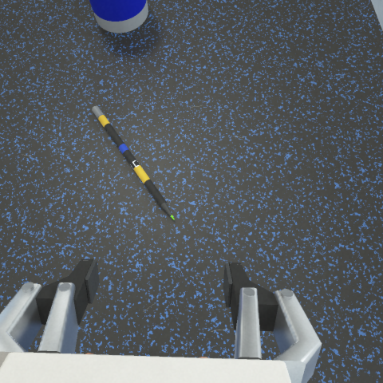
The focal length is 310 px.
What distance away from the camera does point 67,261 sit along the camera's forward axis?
25.9 centimetres

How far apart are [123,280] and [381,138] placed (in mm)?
262

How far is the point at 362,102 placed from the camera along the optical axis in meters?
0.309

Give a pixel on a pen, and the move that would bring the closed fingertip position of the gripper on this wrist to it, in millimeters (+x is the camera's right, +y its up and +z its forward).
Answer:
(132, 160), offset (-39, 67, 132)

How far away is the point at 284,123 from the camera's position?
302 mm

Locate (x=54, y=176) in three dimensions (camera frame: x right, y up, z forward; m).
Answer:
(-0.127, 0.014, 0.285)

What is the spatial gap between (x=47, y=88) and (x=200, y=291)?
9.99 inches

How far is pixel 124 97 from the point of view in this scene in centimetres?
31.4

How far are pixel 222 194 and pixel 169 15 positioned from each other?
0.218m

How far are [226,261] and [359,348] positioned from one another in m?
0.114

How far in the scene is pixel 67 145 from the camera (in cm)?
29.6

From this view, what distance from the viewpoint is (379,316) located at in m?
0.245

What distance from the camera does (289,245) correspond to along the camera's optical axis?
263 mm

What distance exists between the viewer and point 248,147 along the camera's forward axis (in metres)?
0.293

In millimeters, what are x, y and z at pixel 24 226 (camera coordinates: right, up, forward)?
(-148, -31, 269)
